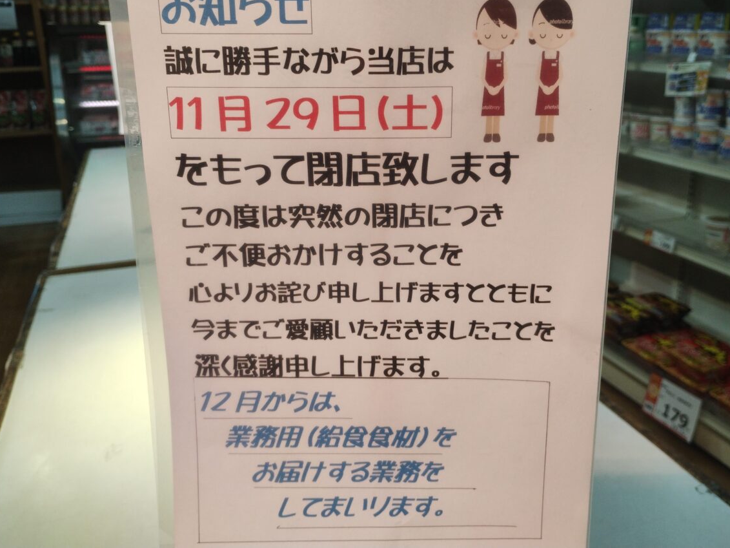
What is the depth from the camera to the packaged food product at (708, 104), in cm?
206.8
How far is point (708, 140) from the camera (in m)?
2.06
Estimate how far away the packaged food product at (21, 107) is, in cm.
428.8
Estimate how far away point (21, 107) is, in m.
4.26
